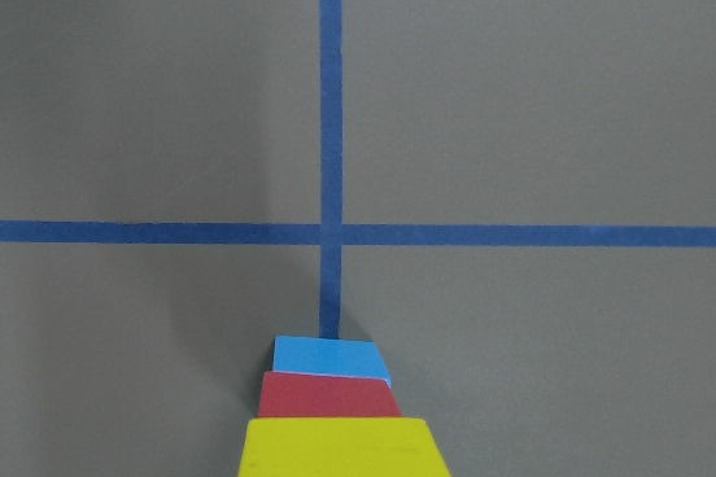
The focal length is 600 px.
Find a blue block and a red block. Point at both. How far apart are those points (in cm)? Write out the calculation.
Blue block: at (310, 357), depth ≈ 26.2 cm
Red block: at (296, 395), depth ≈ 22.1 cm
Gap in the image plane ≈ 0.9 cm
Depth gap = 26.2 - 22.1 = 4.1 cm
Total distance = √(gap in the image plane² + depth gap²) = √(0.9² + 4.1²) = 4.2 cm
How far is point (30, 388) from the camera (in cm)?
28.8
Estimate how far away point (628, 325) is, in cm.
29.1
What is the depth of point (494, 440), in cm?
29.7
